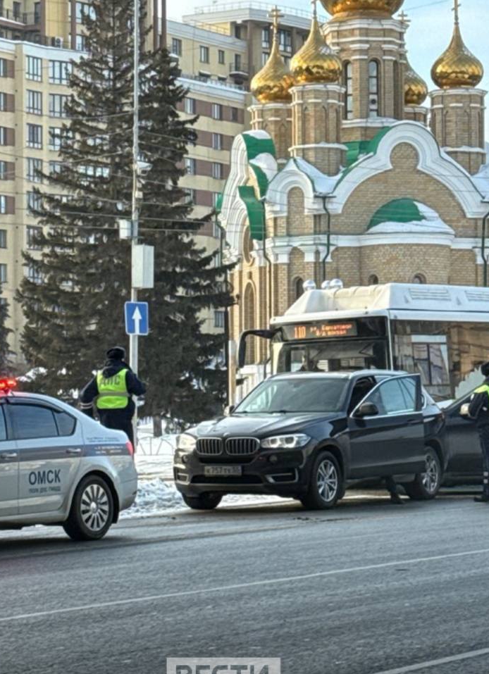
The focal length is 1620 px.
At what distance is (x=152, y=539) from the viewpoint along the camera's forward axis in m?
15.8

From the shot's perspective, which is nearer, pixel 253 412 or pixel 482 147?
pixel 253 412

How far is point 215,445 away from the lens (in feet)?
63.7

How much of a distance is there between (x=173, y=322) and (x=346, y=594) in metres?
49.6

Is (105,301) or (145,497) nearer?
(145,497)

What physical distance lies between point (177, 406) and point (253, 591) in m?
47.5

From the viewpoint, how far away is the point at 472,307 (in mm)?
28145

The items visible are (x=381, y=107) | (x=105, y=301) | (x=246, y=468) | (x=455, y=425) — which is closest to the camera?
(x=246, y=468)

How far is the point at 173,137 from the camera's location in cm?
6201

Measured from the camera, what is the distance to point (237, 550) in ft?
47.1

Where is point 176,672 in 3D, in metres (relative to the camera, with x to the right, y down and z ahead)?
(-0.33, 1.64, 7.96)

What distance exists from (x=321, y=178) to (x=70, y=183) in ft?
35.6

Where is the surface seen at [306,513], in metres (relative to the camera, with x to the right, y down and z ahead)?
(0.74, 2.10, 19.31)

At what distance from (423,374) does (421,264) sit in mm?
38076

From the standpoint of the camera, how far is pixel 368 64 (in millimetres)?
69721

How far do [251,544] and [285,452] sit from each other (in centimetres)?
421

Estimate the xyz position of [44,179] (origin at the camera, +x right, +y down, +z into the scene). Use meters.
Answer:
(-8.56, -6.71, 69.09)

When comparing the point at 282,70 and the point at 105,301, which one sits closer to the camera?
the point at 105,301

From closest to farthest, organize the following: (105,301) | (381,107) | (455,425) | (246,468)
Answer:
(246,468)
(455,425)
(105,301)
(381,107)

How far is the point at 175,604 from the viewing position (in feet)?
34.6

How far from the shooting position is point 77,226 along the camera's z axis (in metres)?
60.8

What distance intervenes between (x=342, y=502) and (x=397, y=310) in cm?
533

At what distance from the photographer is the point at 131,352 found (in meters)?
34.9
